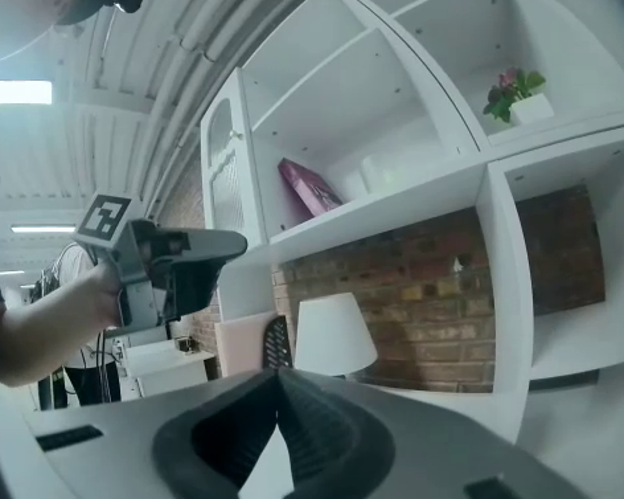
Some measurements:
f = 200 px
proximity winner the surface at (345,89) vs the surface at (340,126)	The surface at (345,89)
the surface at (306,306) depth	488 millimeters
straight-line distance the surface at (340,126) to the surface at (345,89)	129 millimeters
